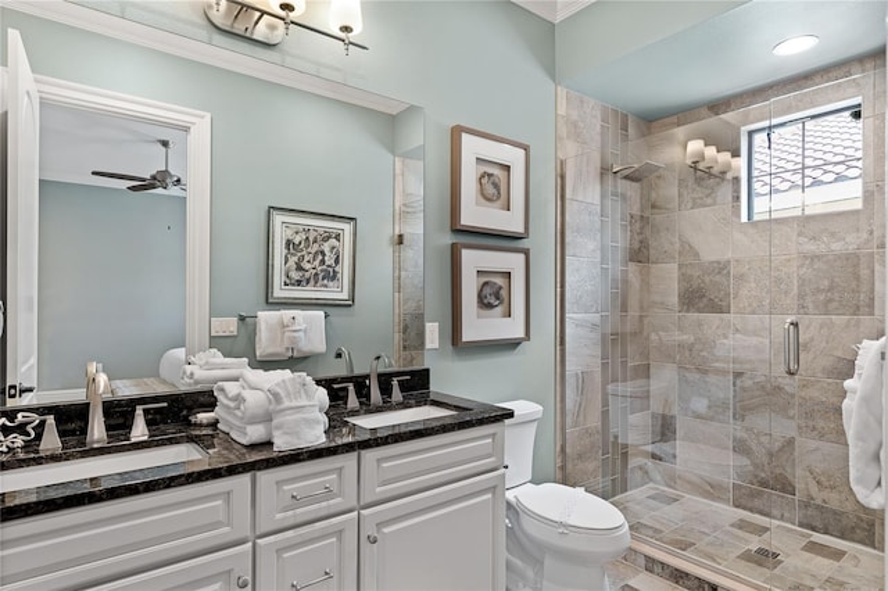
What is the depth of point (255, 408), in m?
1.372
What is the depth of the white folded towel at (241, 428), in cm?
137.9
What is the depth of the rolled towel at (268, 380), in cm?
149.5
